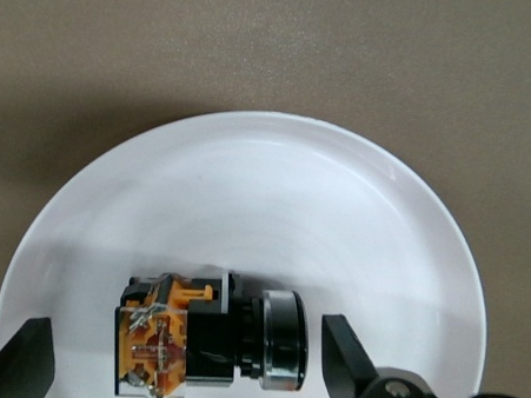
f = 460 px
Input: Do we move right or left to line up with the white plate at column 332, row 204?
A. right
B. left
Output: A
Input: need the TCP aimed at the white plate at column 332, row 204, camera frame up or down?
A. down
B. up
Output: B
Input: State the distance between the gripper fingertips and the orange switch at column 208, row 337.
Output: 0.010m
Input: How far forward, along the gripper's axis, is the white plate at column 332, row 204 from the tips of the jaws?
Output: 0.017m
